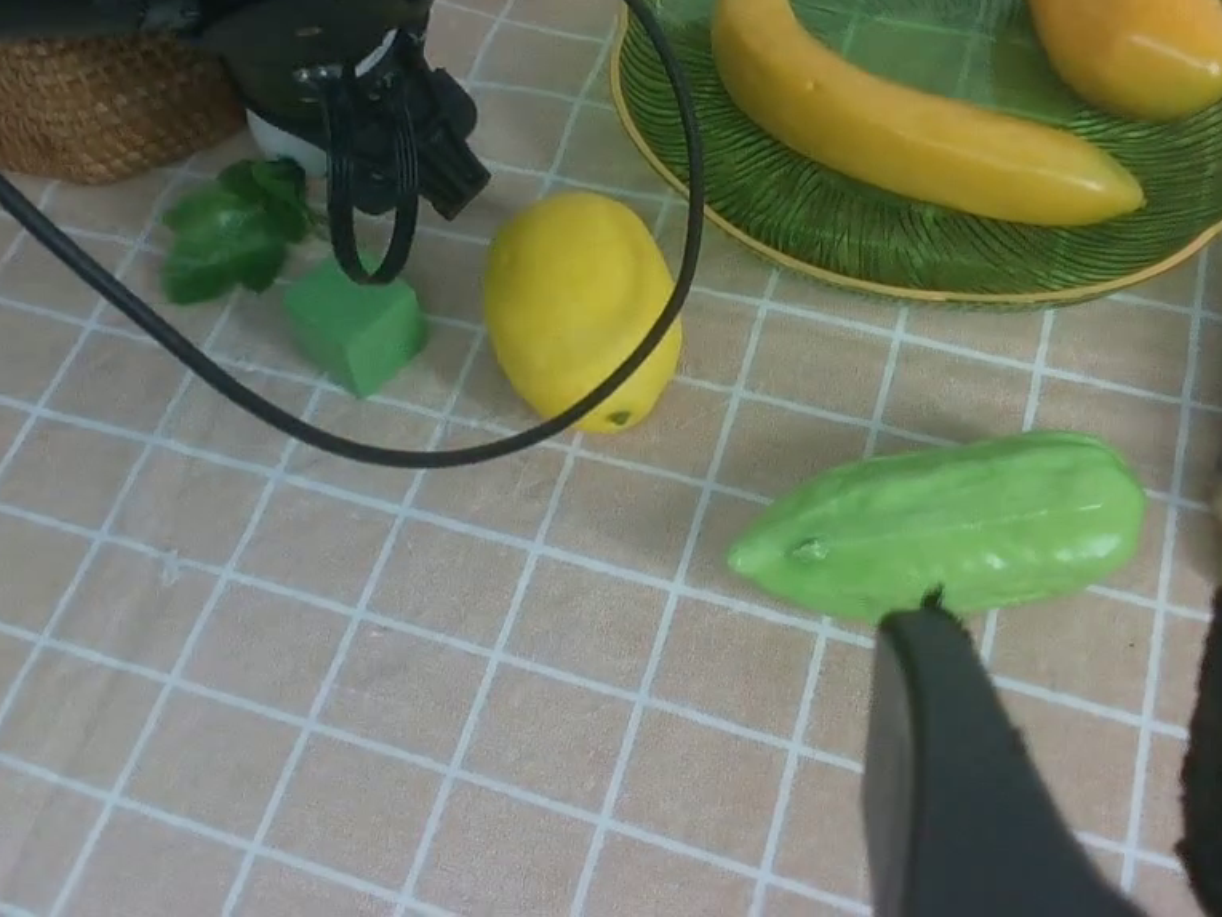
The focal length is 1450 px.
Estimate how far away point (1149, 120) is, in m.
0.551
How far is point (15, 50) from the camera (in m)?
0.525
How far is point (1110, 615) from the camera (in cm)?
45.8
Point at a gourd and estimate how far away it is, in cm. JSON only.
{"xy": [1000, 522], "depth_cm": 43.1}
